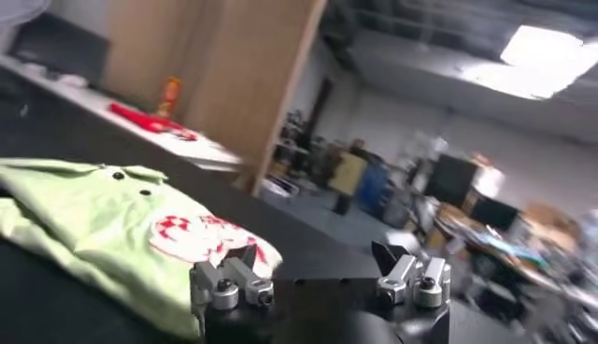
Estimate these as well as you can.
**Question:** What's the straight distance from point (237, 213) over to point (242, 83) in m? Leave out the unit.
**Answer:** 1.30

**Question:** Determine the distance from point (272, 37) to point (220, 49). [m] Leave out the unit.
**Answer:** 0.30

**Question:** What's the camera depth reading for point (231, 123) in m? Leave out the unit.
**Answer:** 1.67

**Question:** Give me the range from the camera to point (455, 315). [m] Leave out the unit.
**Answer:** 0.47

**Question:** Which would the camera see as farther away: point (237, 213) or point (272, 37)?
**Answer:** point (272, 37)

